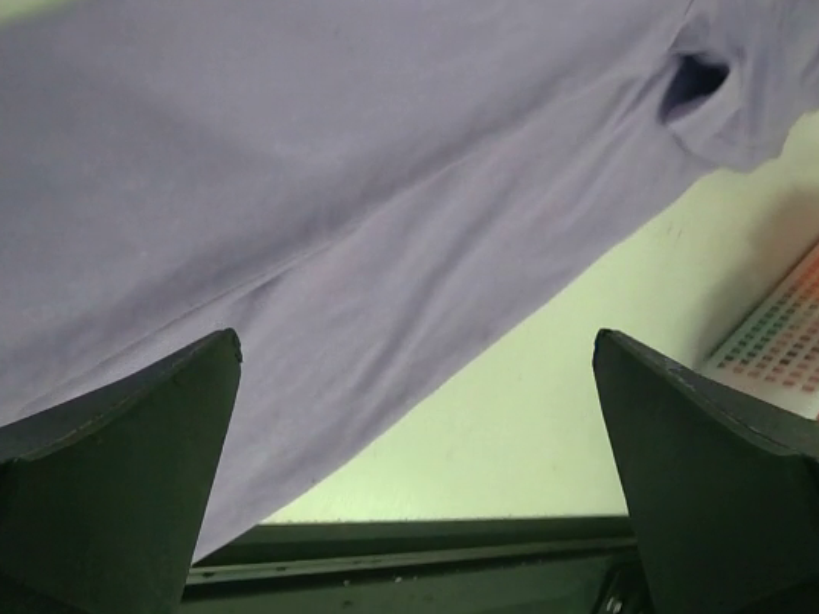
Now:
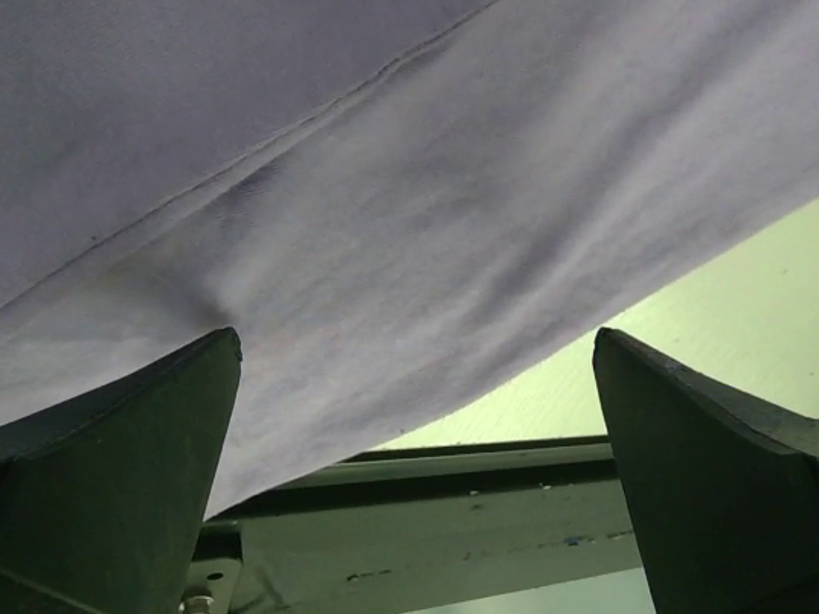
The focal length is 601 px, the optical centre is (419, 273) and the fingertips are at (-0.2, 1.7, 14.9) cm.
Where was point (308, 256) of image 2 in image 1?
[277, 339]
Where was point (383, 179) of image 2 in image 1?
[321, 293]
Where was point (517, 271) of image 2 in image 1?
[382, 356]
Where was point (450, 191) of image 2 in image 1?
[351, 303]
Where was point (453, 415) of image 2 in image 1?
[345, 468]
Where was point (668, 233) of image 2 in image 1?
[455, 337]
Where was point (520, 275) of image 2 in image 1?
[384, 358]
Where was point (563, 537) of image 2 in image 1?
out of view
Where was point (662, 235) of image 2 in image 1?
[453, 338]
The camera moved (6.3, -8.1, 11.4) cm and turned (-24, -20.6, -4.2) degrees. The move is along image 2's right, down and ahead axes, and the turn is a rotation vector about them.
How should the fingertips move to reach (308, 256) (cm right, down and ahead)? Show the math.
Same point in image 1: (277, 339)
Lens distortion: small
With the camera's turn undone = (277, 339) rotated by (24, 20.6, 4.2) degrees = (503, 76)
Parallax in x = 503 - 308 = 195 px
Pixels from centre = 503 - 419 = 84 px
Depth = (focal length · move right - pixels from centre · move ahead) / parallax = (601 · 6.3 - 84 · 11.4) / 195 = (3786.3 - 957.6) / 195 = 2828.7 / 195 = 14.5 cm
Right of the camera = (x - centre x) · depth / focal length = (308 - 419) · 14.5 / 601 = -2.7 cm
Down from the camera = (y - centre y) · depth / focal length = (256 - 273) · 14.5 / 601 = -0.4 cm
From the fingertips = (right, down, depth) - fingertips = (-2.7, -0.4, 14.5) - (-0.2, 1.7, 14.9) = (-2.5, -2.1, -0.4) cm
Between the fingers? maybe
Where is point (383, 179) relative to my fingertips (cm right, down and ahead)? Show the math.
Same point in image 1: (321, 293)
Lens distortion: small
With the camera's turn undone = (321, 293) rotated by (24, 20.6, 4.2) degrees = (552, 26)
Parallax in x = 552 - 383 = 169 px
Pixels from centre = 552 - 419 = 133 px
Depth = (focal length · move right - pixels from centre · move ahead) / parallax = (601 · 6.3 - 133 · 11.4) / 169 = (3786.3 - 1516.2) / 169 = 2270.1 / 169 = 13.4 cm
Right of the camera = (x - centre x) · depth / focal length = (383 - 419) · 13.4 / 601 = -0.8 cm
Down from the camera = (y - centre y) · depth / focal length = (179 - 273) · 13.4 / 601 = -2.1 cm
From the fingertips = (right, down, depth) - fingertips = (-0.8, -2.1, 13.4) - (-0.2, 1.7, 14.9) = (-0.6, -3.8, -1.5) cm
Between the fingers? no
